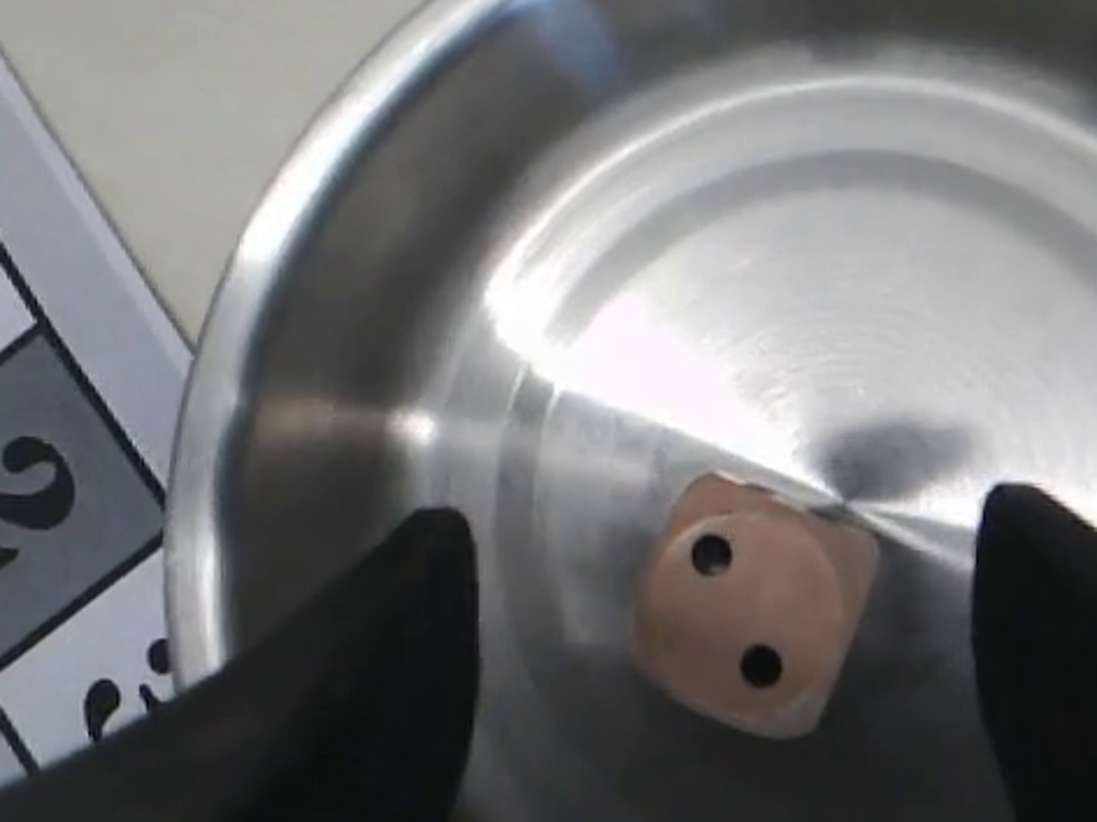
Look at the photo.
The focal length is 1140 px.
how wide is the die at (751, 604), more than 6.9 cm? Write 1 for yes and 0 for no.
=> 0
please estimate depth for the die at (751, 604)
In centimetres, please. No need to be exact.
=> The depth is 15 cm.
